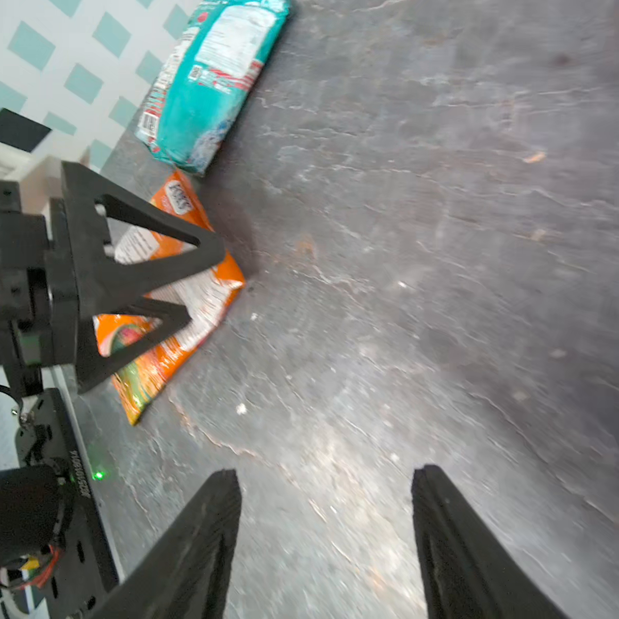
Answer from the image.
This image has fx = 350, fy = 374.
Q1. I need to line up with the teal bag near column 207, row 76. How far sideways? (Unit: inches)
A1. Should be 4.0 inches to the left.

Q2. I need to line up with the orange bag near column 207, row 291. How far sideways? (Unit: inches)
A2. Should be 3.5 inches to the left.

Q3. How much more forward travel do the fingers need to be level with the teal bag near column 207, row 76? (Unit: inches)
A3. 10.9 inches more.

Q4. Ignoring left-right and up-down, how far ahead of the fingers along the tool axis is the orange bag near column 207, row 291? (Unit: inches)
A4. It's 6.6 inches.

Q5. Measure how far the teal bag near column 207, row 76 sits above or below the gripper's centerline in the wrist view. (Unit: inches)
A5. Around 4.5 inches up, I think.

